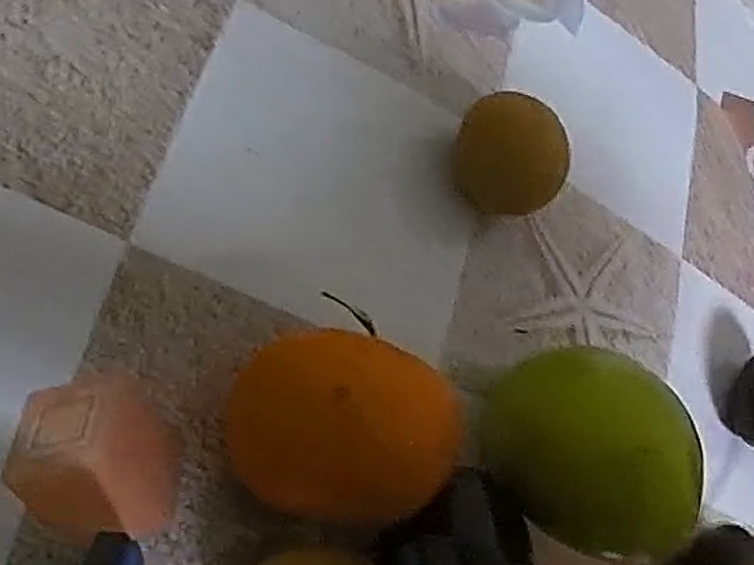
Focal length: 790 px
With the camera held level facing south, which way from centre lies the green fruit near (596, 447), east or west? West
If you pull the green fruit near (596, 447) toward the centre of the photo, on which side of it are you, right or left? Left
